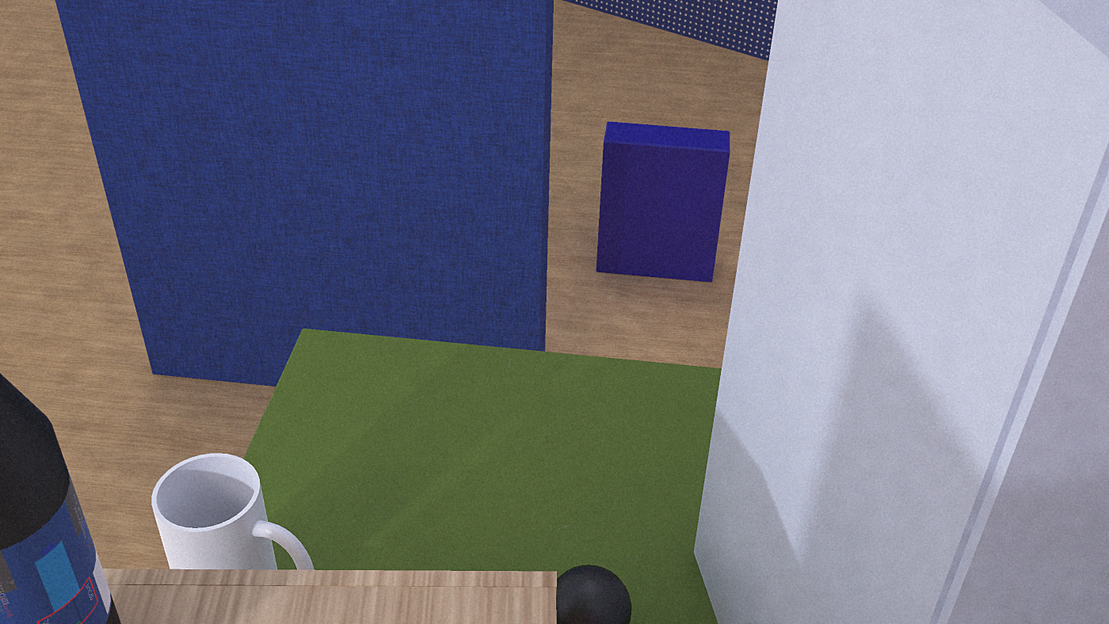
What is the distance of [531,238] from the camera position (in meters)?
2.016

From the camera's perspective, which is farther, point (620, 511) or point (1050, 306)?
point (620, 511)

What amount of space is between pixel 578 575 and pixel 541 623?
21.0cm

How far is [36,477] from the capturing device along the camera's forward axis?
421 millimetres

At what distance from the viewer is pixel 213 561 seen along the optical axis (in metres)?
0.715

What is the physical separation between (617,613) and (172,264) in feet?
5.334

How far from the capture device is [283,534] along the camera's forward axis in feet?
2.357

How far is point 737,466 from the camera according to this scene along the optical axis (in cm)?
71.1

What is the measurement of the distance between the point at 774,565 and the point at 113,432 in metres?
1.835

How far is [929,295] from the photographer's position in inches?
17.45

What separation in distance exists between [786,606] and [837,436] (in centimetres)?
14.2

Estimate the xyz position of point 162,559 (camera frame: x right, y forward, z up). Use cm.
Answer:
(-67.2, 197.7, -42.5)

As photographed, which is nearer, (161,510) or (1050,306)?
(1050,306)

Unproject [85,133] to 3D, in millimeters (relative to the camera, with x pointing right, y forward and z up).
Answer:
(-1254, 3079, 477)

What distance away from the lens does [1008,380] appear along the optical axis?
0.393 metres

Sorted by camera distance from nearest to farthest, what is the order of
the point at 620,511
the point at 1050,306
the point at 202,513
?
the point at 1050,306, the point at 202,513, the point at 620,511

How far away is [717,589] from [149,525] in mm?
1513

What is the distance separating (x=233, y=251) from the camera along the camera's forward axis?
6.933ft

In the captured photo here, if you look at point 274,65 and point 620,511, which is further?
point 274,65

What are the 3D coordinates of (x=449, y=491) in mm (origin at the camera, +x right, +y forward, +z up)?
(-80, 875, -136)

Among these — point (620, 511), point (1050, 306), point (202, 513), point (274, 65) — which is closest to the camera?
point (1050, 306)

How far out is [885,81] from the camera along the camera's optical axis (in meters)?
0.464

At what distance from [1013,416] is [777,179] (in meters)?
0.228
